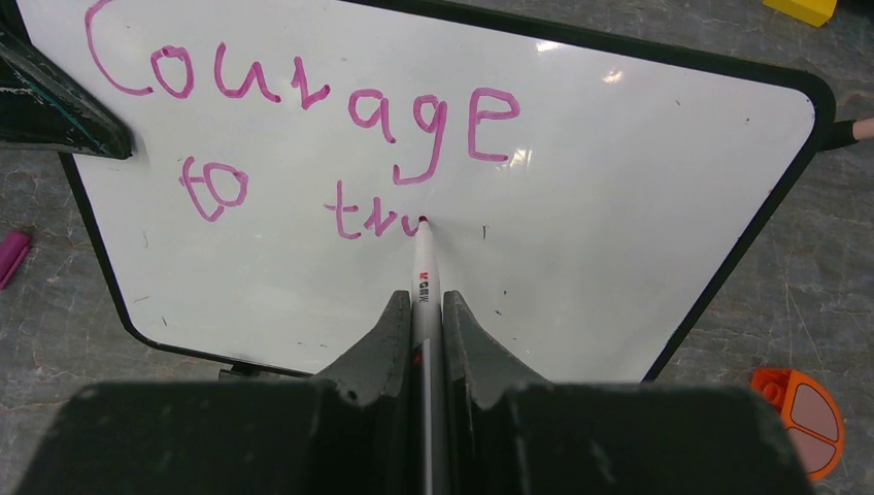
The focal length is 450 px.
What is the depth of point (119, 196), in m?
0.205
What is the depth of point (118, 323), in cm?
28.8
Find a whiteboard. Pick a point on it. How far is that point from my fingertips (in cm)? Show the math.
Where the fingertips would meet: pixel (431, 300), depth: about 14.9 cm
Whiteboard: pixel (590, 162), depth: about 17.1 cm
Forward = object depth - fingertip depth = 17.1 - 14.9 = 2.2 cm
Right of the fingertips: about 6.1 cm
Down from the fingertips: about -5.1 cm
Distance = sqrt(forward^2 + right^2 + down^2) = sqrt(2.2^2 + 6.1^2 + (-5.1)^2) = 8.2 cm
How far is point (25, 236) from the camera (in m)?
0.294
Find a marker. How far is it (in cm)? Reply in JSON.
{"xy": [429, 384], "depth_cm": 10.0}
